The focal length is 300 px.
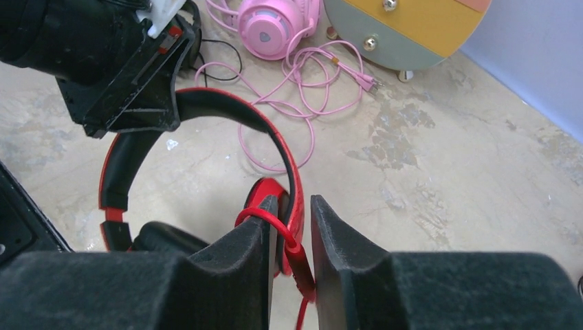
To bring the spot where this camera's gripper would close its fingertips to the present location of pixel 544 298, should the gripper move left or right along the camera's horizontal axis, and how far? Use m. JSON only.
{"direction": "right", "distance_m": 0.028}

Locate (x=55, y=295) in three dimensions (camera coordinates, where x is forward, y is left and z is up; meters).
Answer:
(0.032, 0.026, -0.013)

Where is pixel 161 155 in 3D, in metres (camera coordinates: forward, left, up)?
(0.433, 0.197, 0.021)

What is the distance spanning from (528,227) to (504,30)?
1.124 feet

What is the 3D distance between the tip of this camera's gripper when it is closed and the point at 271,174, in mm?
295

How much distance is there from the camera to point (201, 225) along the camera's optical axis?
405 mm

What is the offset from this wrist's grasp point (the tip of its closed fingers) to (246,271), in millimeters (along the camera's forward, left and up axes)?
(-80, 10, -8)

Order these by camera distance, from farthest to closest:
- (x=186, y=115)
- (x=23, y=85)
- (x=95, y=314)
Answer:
(x=23, y=85) > (x=186, y=115) > (x=95, y=314)

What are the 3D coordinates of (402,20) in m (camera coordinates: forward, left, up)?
(0.426, -0.152, 0.215)

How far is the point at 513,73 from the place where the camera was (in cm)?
55.5

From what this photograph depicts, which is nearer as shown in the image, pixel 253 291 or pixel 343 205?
pixel 253 291

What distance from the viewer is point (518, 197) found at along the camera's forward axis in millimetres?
480

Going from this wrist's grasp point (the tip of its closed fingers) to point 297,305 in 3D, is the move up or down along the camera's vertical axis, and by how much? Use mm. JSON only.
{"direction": "down", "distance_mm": 160}

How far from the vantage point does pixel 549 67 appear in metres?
0.509

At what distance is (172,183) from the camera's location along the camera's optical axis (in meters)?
0.420

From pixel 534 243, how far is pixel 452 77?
31.3 centimetres

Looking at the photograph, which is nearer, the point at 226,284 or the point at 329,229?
the point at 226,284

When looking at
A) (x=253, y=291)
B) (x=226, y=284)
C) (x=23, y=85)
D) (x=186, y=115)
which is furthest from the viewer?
(x=23, y=85)

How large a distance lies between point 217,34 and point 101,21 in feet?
1.274

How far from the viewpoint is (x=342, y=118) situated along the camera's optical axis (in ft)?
1.616

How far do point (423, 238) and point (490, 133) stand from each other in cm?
24.1

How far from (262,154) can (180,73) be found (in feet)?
0.644

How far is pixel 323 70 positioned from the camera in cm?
52.2

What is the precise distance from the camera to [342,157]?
467 mm

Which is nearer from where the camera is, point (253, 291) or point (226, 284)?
point (226, 284)

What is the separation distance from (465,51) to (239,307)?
68.7 cm

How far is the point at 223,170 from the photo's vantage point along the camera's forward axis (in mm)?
436
